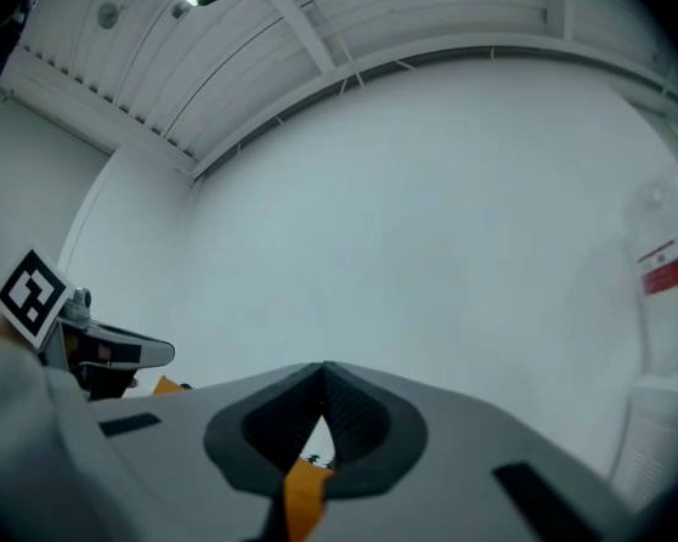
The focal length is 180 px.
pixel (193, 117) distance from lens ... 115 cm
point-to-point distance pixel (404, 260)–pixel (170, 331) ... 168 cm
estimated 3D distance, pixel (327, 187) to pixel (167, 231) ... 177 cm
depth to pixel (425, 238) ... 55 cm
